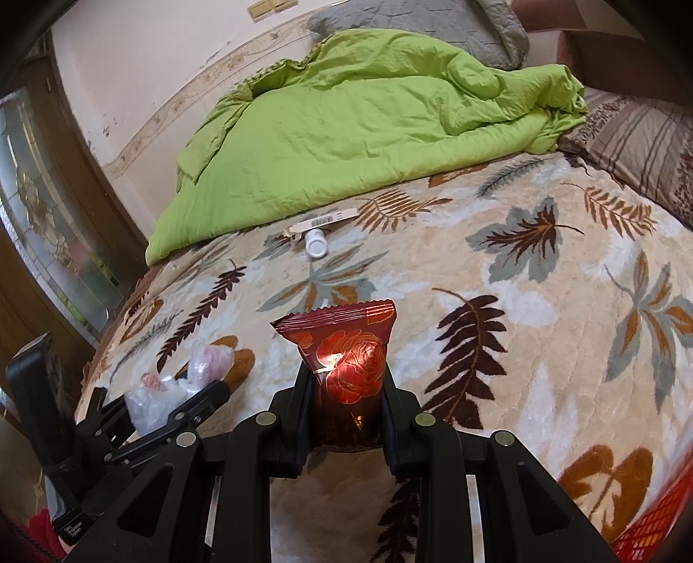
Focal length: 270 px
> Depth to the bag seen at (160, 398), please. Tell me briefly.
Roughly 143 mm from the viewpoint.
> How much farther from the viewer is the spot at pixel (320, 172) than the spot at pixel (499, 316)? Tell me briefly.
Estimated 325 mm.
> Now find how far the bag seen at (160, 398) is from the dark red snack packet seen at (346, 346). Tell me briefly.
roughly 142 mm
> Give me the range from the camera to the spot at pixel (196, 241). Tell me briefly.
Its depth is about 645 mm.
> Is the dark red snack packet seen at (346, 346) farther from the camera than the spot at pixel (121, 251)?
No
